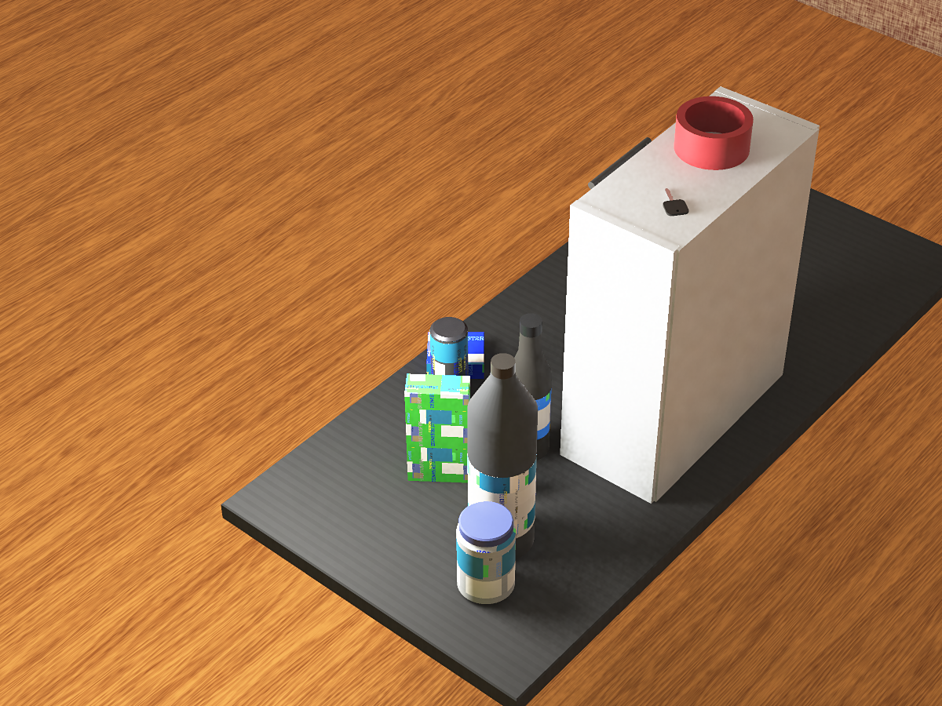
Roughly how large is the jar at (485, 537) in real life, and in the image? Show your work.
True span ≈ 13.4 cm
Edges: (485, 501), (485, 603)
Span in pixels = 603 − 501 = 102 px
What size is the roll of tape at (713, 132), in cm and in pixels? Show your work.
True span ≈ 9.5 cm
Edges: (675, 128), (750, 137)
Span in pixels = √((750 − 675)² + (137 − 128)²) = 76 px
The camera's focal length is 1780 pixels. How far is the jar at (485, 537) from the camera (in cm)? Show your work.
Depth = focal length × true span ÷ span in pixels = 1780 × 13.4 ÷ 102 = 233.8 cm
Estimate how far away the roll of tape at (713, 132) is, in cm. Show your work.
Depth = focal length × true span ÷ span in pixels = 1780 × 9.5 ÷ 76 = 222.5 cm
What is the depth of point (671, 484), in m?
2.440
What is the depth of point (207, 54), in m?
5.007
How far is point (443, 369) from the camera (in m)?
2.510
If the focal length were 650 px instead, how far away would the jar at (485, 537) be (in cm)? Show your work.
Depth = focal length × true span ÷ span in pixels = 650 × 13.4 ÷ 102 = 85.4 cm
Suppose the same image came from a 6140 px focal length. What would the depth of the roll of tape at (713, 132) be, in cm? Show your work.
Depth = focal length × true span ÷ span in pixels = 6140 × 9.5 ÷ 76 = 767.5 cm
